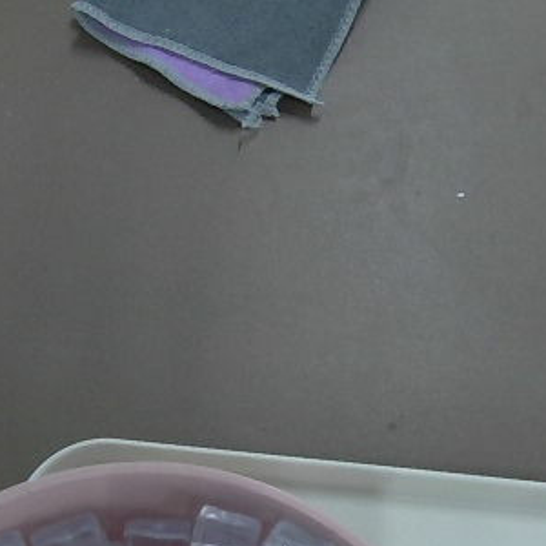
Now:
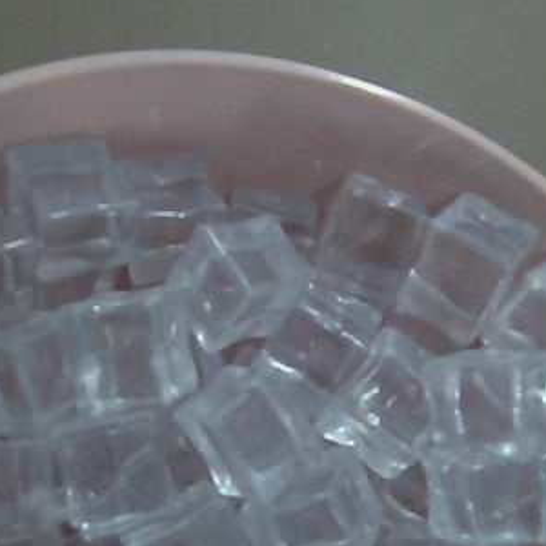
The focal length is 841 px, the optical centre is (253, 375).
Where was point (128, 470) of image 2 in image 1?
out of view
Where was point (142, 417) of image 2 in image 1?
out of view
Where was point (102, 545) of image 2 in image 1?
out of view
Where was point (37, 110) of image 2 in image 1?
out of view
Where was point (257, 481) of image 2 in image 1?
out of view
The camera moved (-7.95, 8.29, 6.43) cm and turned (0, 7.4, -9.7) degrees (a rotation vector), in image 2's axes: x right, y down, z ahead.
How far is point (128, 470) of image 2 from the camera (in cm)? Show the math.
Match in image 1: out of view, so can't triangulate
Estimated depth ≈ 17.5 cm
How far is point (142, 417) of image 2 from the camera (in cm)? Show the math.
Match in image 1: out of view, so can't triangulate
Estimated depth ≈ 17.6 cm
